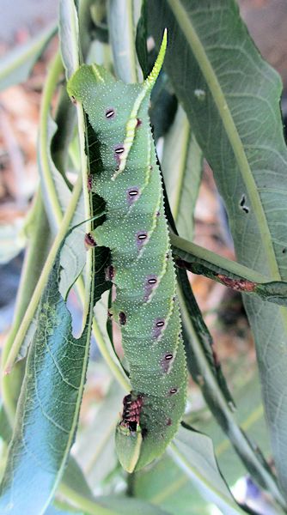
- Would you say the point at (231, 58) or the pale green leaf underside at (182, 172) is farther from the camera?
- Between the point at (231, 58) and the pale green leaf underside at (182, 172), the more distant from the lens is the pale green leaf underside at (182, 172).
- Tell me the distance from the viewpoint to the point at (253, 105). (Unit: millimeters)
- The camera sees the point at (253, 105) at a depth of 139 millimeters.
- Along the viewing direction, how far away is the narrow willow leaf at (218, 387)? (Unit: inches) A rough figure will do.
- The narrow willow leaf at (218, 387) sits 6 inches from the camera.
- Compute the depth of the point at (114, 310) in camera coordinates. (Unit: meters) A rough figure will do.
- The camera is separated from the point at (114, 310) by 0.13 meters.
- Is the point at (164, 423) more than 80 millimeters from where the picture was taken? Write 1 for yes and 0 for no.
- 1
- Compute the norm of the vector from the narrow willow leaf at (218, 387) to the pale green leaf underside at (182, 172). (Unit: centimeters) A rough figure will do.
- The estimated distance from the pale green leaf underside at (182, 172) to the narrow willow leaf at (218, 387) is 5 centimeters.
